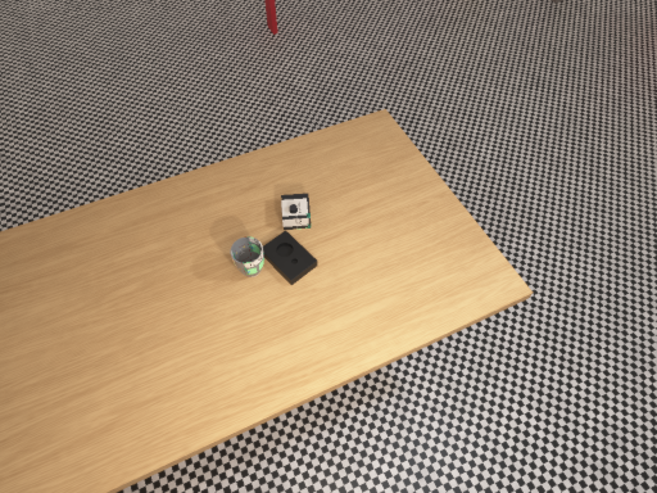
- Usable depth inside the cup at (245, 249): 7.1cm
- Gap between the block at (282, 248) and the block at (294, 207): 1.5cm
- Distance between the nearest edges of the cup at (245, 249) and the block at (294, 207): 8.8cm
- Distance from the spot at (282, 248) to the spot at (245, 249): 8.0cm
